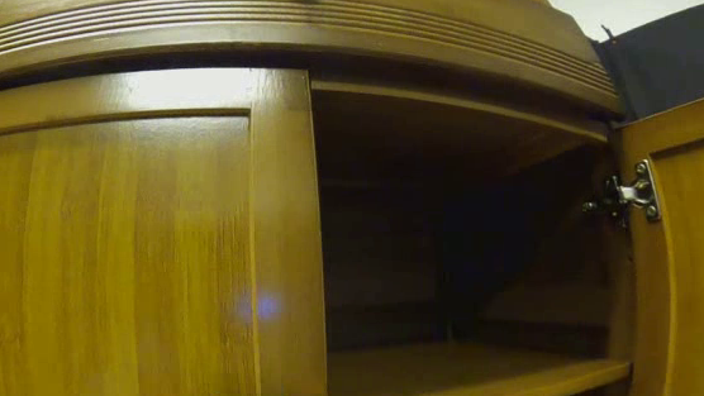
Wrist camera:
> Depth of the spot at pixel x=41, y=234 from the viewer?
5.9 in.
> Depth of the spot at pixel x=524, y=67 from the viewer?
10.6 in.
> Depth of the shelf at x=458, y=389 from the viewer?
9.7 in.
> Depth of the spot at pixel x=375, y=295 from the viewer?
21.9 in.
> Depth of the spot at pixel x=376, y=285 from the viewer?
22.1 in.
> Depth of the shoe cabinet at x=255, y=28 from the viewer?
8.3 in.
